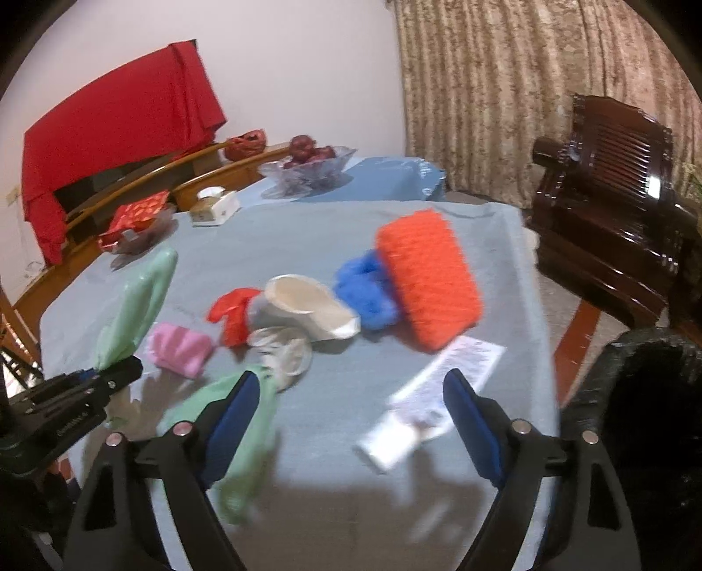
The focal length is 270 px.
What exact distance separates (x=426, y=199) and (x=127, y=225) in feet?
3.003

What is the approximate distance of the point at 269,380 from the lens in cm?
19.1

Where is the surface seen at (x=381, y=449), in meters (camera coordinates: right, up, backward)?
(0.018, -0.088, -0.140)

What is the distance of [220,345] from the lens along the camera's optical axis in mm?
254

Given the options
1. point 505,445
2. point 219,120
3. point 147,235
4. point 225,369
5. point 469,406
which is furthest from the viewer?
point 219,120

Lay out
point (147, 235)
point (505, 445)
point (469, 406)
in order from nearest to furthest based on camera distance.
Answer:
point (505, 445)
point (469, 406)
point (147, 235)

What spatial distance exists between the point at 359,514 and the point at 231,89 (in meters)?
1.961

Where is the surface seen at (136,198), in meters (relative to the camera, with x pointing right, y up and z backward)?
(-1.050, 0.494, -0.930)

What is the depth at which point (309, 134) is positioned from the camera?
169.8 centimetres

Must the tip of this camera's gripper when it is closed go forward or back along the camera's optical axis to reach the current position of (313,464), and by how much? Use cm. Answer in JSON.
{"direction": "forward", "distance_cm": 2.4}

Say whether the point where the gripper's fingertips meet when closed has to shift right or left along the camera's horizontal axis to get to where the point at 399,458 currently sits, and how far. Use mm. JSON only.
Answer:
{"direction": "right", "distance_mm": 29}

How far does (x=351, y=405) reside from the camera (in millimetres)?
188

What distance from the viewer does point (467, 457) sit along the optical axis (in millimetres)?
139

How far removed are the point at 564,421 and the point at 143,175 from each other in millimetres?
1492

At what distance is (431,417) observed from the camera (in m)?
0.159

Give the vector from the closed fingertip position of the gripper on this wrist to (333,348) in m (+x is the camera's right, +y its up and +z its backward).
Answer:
(-0.017, -0.006, -0.104)

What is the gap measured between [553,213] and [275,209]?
1094 millimetres

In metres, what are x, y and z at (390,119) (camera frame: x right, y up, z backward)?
(0.351, 1.622, -2.018)

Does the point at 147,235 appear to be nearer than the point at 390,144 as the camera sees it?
Yes

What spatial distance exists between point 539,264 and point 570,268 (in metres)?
0.186

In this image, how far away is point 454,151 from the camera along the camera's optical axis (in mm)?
1898

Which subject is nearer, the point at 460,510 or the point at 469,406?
the point at 469,406

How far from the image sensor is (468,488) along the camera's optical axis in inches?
4.83

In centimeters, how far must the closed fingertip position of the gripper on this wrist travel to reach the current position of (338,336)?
8.2

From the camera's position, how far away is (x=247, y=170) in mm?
1202

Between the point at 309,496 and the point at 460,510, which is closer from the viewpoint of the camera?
the point at 460,510

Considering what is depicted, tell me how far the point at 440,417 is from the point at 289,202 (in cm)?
51.6
